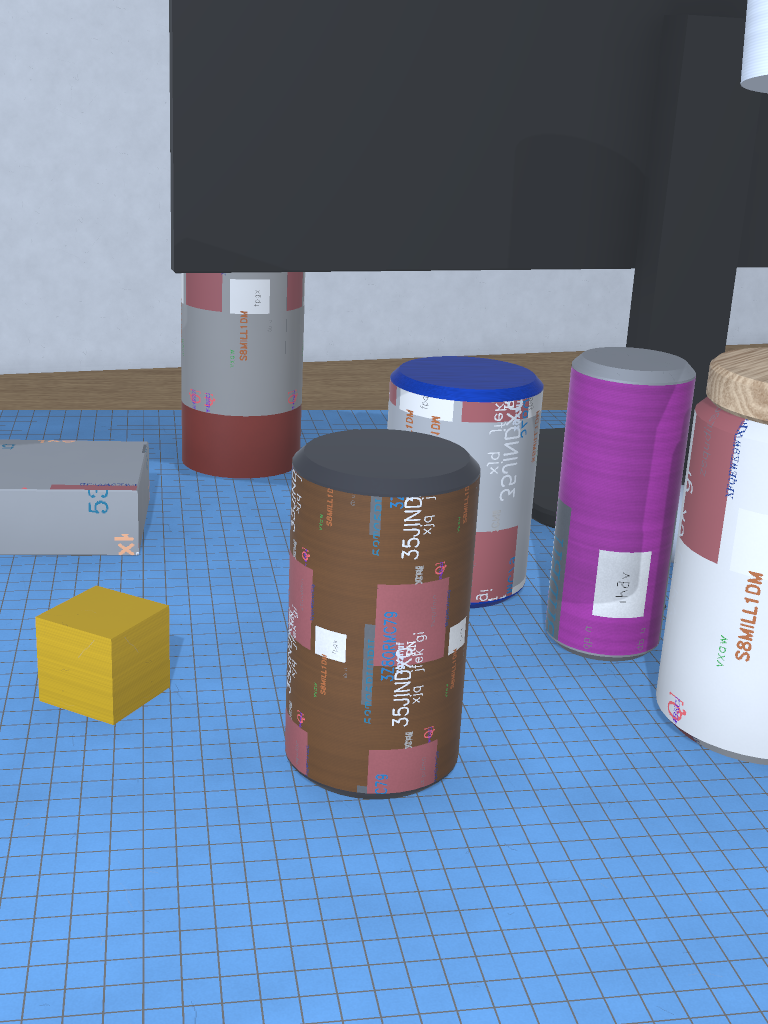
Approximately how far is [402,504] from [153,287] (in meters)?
3.524

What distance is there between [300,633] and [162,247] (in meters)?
3.486

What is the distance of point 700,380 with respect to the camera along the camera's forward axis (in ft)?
2.579

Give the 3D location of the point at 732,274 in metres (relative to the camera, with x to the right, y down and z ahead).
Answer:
(0.210, -0.143, 0.768)

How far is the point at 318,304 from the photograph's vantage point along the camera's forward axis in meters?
4.012

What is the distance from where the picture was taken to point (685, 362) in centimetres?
54.8

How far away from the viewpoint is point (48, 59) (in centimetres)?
349.3

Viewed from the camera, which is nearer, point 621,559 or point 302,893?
point 302,893

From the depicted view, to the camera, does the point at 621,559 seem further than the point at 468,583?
Yes

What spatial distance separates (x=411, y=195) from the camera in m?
0.711

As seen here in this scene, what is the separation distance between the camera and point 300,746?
46.2cm

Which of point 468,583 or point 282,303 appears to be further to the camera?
point 282,303

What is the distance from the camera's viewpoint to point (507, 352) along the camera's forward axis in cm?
431.1

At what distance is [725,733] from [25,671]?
0.943 feet

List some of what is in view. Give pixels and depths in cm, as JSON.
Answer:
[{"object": "block", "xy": [103, 653], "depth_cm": 49.1}]

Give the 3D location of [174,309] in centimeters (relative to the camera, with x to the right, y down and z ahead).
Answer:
(-63.3, -61.2, 385.2)

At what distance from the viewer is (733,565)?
1.550 feet

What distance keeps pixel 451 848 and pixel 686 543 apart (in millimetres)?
152
